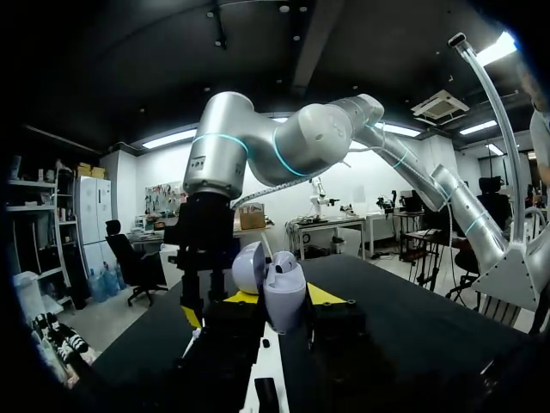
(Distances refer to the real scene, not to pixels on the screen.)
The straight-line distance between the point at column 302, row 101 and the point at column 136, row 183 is 3.79 metres.
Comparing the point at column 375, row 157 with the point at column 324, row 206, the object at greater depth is the point at column 375, row 157.
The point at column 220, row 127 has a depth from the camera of 0.23 metres.
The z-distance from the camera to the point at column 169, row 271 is 1.83 metres.
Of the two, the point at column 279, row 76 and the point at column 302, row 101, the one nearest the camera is the point at column 279, row 76.
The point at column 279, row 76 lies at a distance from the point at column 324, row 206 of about 2.36 metres.
